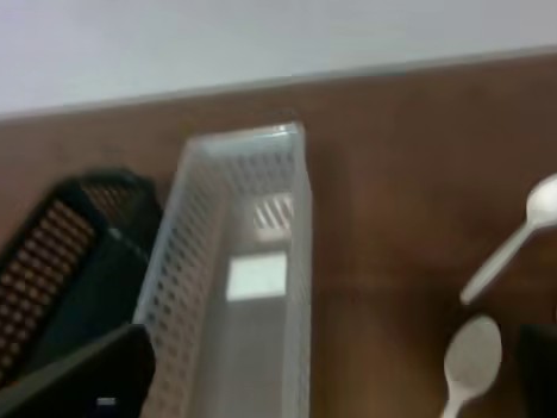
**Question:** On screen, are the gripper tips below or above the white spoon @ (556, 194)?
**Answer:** Below

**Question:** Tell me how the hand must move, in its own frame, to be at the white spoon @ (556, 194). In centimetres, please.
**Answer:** Right 21.7 cm / down 6.5 cm / forward 26.9 cm

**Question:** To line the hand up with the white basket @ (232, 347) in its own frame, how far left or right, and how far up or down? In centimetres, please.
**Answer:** Left 8.6 cm / down 18.4 cm

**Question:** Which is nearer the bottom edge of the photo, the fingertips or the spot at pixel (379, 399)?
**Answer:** The spot at pixel (379, 399)

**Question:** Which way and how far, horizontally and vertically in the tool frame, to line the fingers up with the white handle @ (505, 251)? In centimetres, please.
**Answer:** Right 16.4 cm / down 10.9 cm

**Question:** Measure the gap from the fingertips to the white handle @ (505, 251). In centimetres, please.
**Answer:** 30.9 cm

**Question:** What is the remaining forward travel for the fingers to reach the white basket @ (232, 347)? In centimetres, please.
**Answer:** 19.4 cm

